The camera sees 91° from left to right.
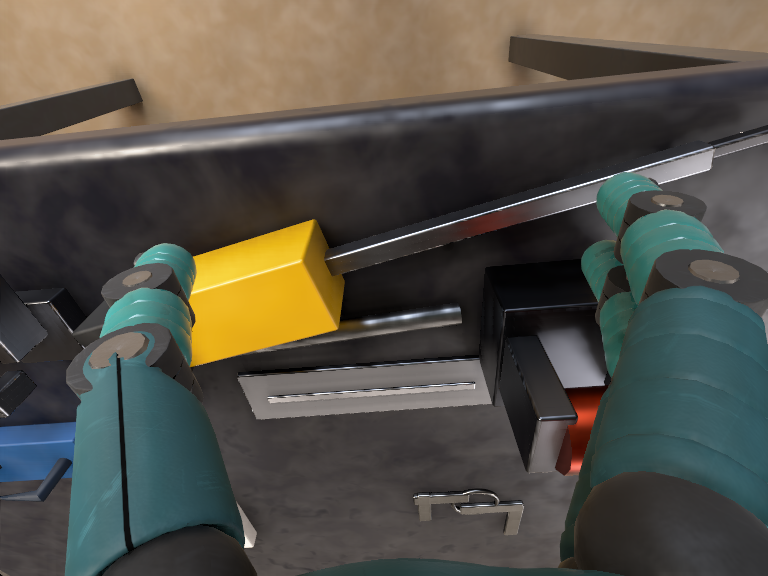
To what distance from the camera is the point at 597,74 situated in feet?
1.695

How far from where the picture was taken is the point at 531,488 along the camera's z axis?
43.7 centimetres

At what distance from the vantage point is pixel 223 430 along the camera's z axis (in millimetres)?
368

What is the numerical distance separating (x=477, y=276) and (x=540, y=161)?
8.4cm

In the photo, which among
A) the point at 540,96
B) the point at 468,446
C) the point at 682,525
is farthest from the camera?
the point at 468,446

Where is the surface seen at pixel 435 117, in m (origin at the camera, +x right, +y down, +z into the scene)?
(0.029, -0.094, 0.209)

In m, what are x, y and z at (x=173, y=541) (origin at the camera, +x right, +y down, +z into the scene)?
(-0.027, 0.033, 0.049)

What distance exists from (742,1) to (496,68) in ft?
1.737

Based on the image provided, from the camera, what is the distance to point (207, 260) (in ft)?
0.786

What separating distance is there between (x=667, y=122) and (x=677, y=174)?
0.101 ft

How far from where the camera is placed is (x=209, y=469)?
6.1 centimetres

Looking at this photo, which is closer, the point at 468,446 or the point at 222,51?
the point at 468,446

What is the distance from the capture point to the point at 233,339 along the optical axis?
0.229 metres

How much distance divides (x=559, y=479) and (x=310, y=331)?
1.205ft

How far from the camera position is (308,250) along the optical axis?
210 millimetres

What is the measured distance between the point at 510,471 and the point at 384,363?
223 millimetres

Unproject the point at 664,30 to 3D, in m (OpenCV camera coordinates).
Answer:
(0.631, -0.579, 0.850)

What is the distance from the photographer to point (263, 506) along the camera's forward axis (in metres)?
0.456

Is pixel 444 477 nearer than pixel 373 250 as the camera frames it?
No

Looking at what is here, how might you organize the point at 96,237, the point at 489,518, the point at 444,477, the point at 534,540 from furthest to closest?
the point at 534,540
the point at 489,518
the point at 444,477
the point at 96,237

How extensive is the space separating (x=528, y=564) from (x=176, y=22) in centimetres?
123.5

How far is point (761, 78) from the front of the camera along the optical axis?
20.2 cm

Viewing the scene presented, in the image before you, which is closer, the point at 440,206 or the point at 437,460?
the point at 440,206
